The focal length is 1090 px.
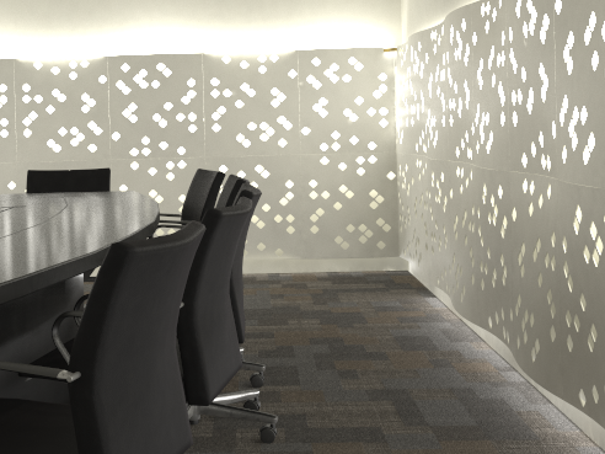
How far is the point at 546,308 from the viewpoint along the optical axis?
3.46m

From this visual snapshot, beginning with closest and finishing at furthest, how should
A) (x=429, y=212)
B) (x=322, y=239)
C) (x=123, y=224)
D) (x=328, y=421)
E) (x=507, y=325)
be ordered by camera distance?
1. (x=123, y=224)
2. (x=328, y=421)
3. (x=507, y=325)
4. (x=429, y=212)
5. (x=322, y=239)

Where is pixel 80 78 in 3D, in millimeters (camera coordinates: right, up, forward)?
(-1392, 933, 6720)

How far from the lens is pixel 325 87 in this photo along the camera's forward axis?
22.2 feet

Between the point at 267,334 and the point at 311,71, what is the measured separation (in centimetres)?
231

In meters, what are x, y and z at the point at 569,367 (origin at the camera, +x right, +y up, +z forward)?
(0.77, -0.40, 3.27)

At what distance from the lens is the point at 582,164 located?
9.77 ft

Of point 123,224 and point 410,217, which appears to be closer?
point 123,224

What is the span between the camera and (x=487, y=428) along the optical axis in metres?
3.43

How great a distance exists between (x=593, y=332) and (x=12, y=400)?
1.75m

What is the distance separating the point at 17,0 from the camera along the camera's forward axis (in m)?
6.78

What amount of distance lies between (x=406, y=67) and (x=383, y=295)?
1.35 m

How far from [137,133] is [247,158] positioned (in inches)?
28.1

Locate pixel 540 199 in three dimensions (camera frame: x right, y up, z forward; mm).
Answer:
(797, 95, 3765)

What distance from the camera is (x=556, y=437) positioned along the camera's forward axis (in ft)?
10.9

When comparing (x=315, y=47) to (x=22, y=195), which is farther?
(x=315, y=47)

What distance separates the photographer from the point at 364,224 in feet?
22.5

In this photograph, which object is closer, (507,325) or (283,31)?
(507,325)

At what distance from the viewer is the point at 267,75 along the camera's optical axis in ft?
22.2

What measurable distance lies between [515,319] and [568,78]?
3.44ft

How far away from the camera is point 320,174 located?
22.5ft

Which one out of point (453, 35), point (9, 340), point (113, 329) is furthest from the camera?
point (453, 35)

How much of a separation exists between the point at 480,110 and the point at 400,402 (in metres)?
1.24
